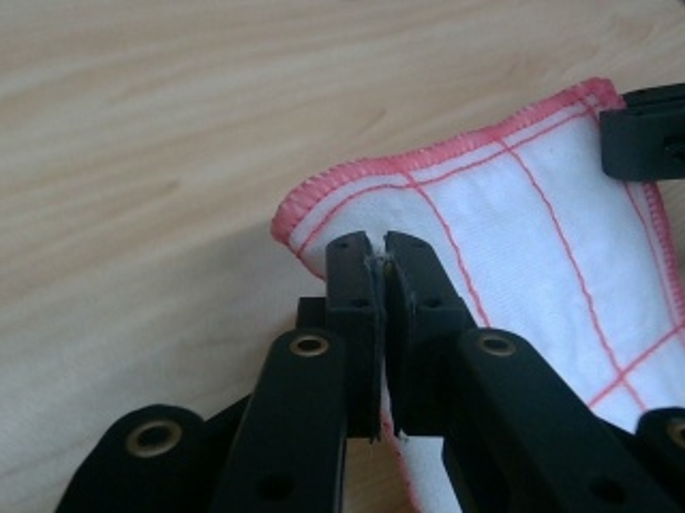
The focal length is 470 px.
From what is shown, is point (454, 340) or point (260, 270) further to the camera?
point (260, 270)

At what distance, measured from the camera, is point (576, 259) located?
162mm

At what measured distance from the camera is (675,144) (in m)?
0.148

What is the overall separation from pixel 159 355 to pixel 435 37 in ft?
0.698

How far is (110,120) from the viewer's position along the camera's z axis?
176mm

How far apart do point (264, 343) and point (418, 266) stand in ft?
0.237

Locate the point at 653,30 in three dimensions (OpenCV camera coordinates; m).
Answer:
(0.204, -0.148, 0.307)

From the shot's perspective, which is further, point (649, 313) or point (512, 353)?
point (649, 313)

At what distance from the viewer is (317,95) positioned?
0.207 m

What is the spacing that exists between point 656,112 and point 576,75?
130 mm

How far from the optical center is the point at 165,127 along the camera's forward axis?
18.0 centimetres

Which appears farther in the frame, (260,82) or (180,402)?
(260,82)

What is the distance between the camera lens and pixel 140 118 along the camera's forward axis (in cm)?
17.9

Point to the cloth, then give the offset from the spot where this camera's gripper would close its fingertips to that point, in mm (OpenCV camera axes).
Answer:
[531,234], offset (55, -15, 40)

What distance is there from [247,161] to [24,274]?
0.084 metres

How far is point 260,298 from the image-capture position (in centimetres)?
15.2

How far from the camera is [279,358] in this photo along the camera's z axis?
70 millimetres

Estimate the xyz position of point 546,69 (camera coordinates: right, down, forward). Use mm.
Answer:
(112, -103, 257)
